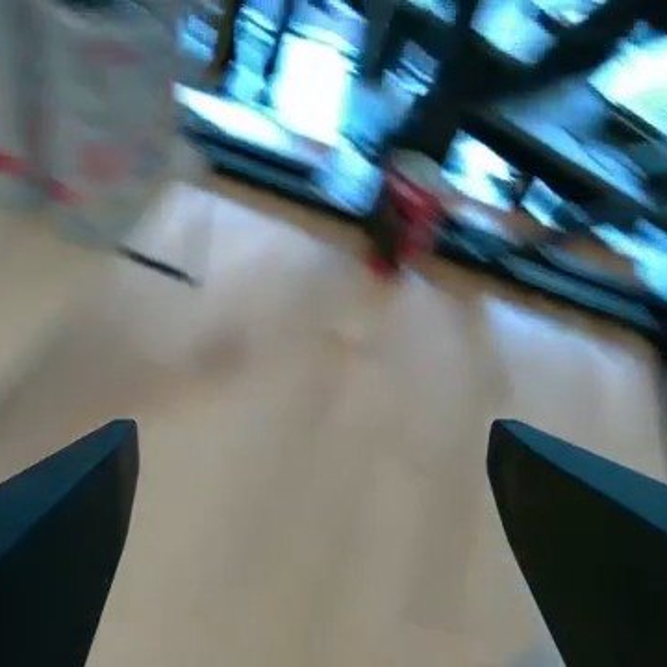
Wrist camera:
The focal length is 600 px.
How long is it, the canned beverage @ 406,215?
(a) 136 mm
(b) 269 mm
a
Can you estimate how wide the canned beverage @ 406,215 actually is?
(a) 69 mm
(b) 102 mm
a
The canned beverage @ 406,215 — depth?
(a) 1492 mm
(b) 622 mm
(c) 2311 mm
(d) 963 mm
b
